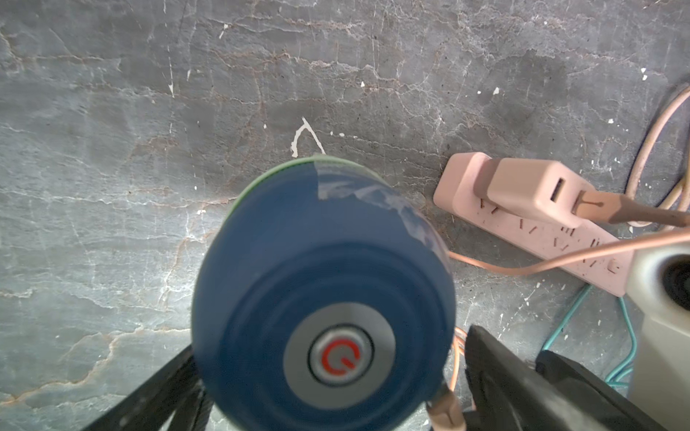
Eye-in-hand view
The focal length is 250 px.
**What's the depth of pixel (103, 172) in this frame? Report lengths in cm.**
The camera is 13.8 cm from pixel (103, 172).

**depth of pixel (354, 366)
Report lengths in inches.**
Its depth is about 2.7 in.

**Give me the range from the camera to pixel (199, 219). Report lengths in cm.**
It's roughly 15.6 cm from the lens.

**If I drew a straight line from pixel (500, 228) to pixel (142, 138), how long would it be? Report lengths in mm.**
About 243 mm apart.

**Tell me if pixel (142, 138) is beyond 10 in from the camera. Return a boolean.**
False

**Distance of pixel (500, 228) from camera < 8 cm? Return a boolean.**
False

